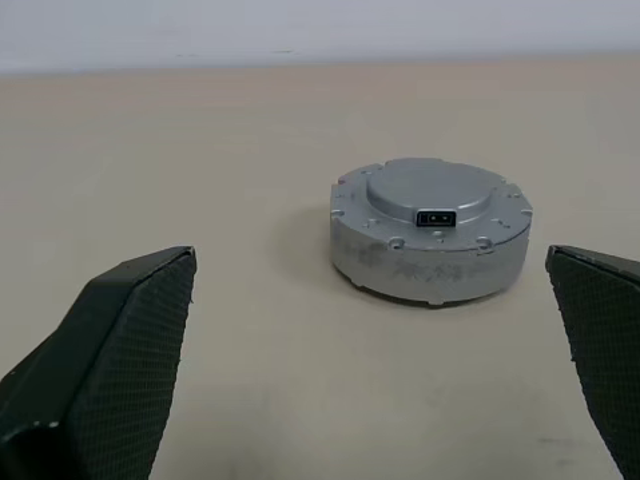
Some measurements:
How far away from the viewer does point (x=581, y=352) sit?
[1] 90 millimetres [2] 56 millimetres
[1]

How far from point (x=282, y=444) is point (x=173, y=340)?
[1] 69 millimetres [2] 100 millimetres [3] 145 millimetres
[1]

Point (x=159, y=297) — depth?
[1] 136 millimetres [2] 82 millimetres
[2]

